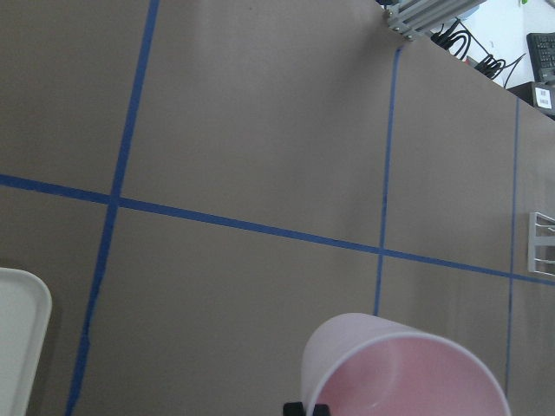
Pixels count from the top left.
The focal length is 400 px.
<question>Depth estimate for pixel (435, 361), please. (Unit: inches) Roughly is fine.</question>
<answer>8 inches from the camera.</answer>
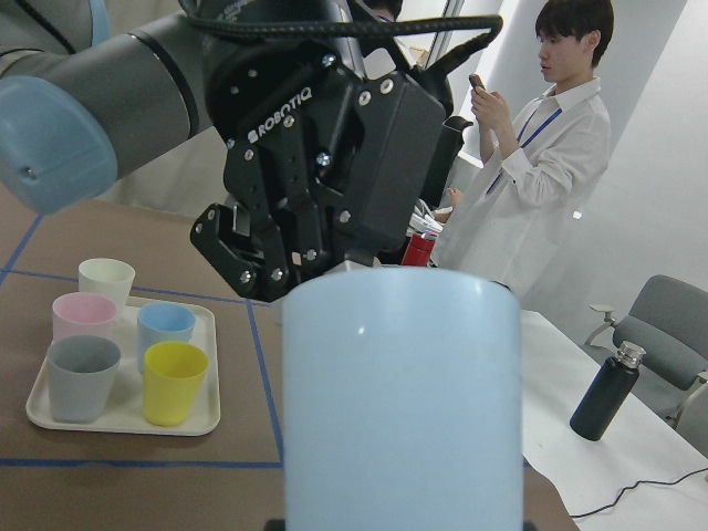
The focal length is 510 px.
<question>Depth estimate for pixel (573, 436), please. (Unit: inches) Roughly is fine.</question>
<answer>44 inches from the camera.</answer>
